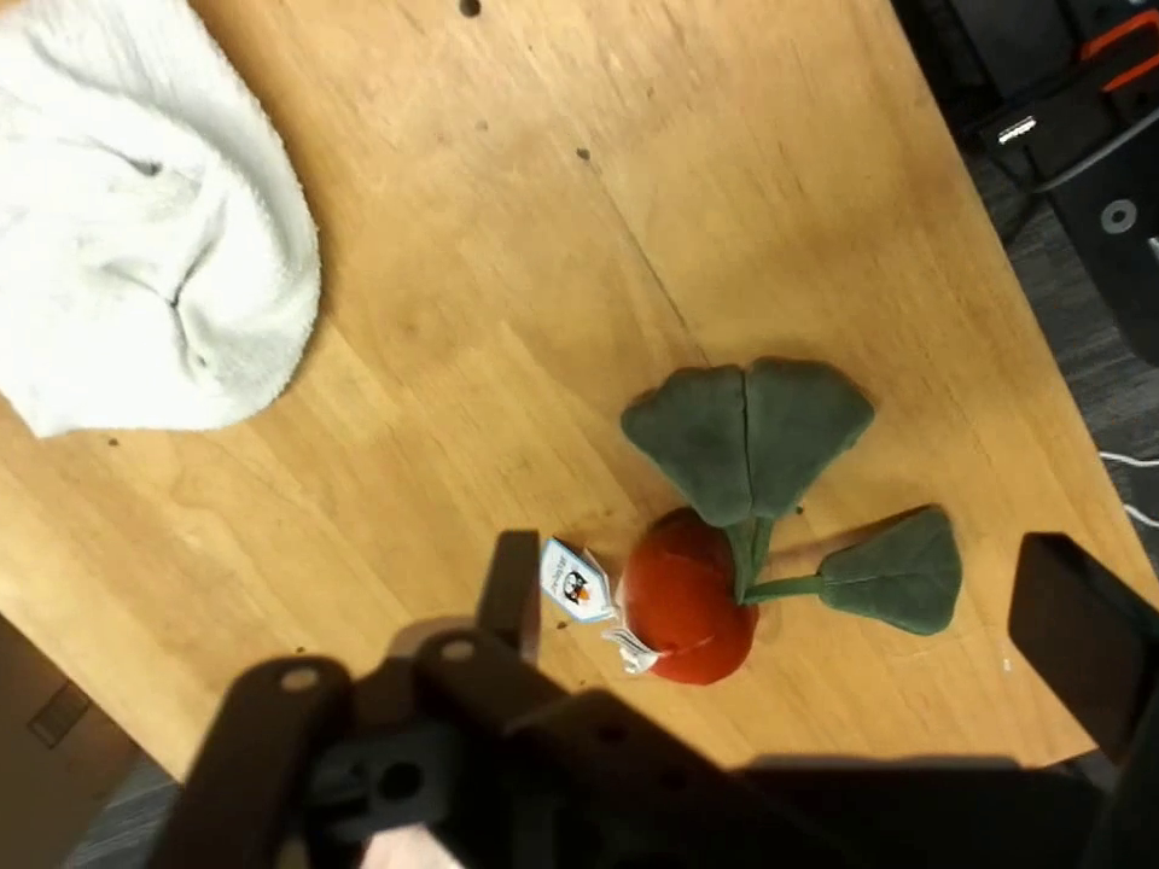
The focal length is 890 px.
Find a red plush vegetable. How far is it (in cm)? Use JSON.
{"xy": [688, 604], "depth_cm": 41.2}
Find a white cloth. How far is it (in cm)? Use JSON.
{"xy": [126, 231], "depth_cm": 39.8}
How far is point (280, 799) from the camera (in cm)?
8.7
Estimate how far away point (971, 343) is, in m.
0.42
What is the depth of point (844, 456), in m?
0.45
